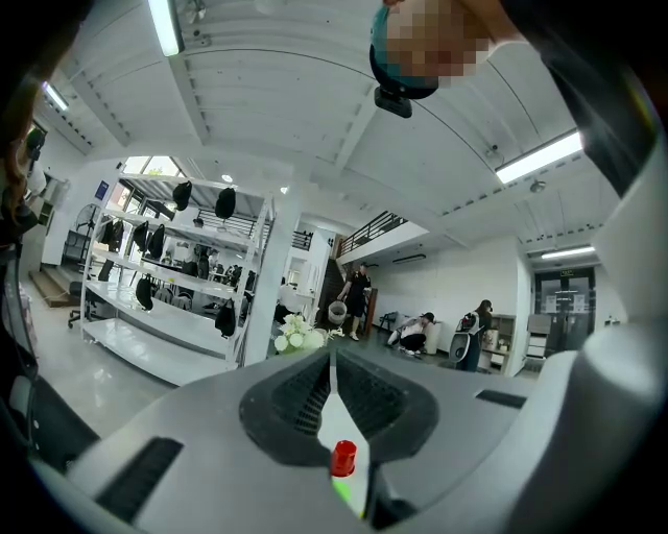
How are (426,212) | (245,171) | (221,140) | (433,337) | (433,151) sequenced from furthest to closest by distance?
(245,171)
(433,337)
(426,212)
(221,140)
(433,151)

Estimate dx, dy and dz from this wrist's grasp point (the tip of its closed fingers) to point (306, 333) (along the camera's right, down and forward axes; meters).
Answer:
(-0.089, 0.142, 0.353)

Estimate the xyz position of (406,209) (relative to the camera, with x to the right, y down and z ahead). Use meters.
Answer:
(1.184, -0.979, 2.294)

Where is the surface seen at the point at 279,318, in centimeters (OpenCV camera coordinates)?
(-114.1, 104.2, 319.1)

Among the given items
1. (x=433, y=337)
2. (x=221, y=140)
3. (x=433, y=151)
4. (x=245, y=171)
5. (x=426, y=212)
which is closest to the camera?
(x=433, y=151)

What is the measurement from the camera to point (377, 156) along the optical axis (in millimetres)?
1690

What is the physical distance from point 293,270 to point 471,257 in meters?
5.870

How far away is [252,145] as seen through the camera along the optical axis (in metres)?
1.663

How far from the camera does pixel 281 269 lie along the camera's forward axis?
161.9 centimetres

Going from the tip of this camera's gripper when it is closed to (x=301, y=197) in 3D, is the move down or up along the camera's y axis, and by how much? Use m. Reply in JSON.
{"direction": "up", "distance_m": 0.918}

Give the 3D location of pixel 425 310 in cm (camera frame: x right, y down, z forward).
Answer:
(239.2, 104.2, 365.7)

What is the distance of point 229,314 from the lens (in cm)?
99.5

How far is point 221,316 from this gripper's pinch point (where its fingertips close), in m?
1.202

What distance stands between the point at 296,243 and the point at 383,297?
4.260 m

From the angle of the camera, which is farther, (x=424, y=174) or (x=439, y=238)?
(x=439, y=238)

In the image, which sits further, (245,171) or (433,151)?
(245,171)

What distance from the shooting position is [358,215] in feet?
17.246

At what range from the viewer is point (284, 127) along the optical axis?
1466mm

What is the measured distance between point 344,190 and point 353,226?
358.5 cm

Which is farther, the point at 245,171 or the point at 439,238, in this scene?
the point at 245,171

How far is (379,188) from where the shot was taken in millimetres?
2158

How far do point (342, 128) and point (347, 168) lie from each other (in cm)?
62.6

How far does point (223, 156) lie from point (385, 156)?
217.5 centimetres

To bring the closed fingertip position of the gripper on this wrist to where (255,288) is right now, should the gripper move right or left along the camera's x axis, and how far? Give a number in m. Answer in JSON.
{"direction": "left", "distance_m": 0.827}

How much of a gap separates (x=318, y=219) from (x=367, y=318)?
3.999m

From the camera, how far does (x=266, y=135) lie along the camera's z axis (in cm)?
157.6

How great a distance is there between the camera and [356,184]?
2.058 metres
